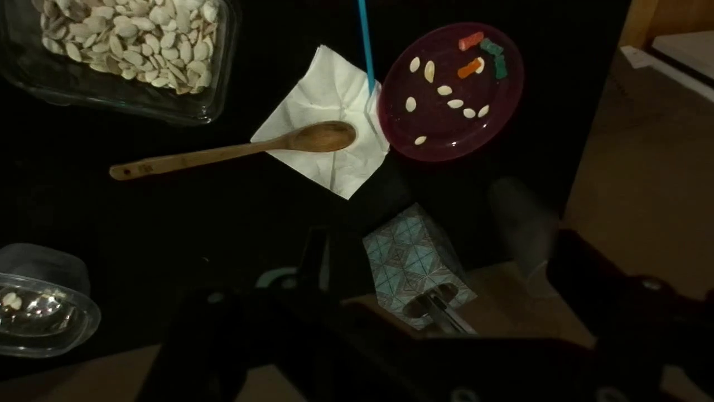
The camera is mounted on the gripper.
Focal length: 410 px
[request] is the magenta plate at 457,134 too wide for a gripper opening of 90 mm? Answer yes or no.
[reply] yes
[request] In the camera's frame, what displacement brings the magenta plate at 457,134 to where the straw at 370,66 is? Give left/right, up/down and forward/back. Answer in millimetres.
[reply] left: 122 mm; up: 64 mm; back: 92 mm
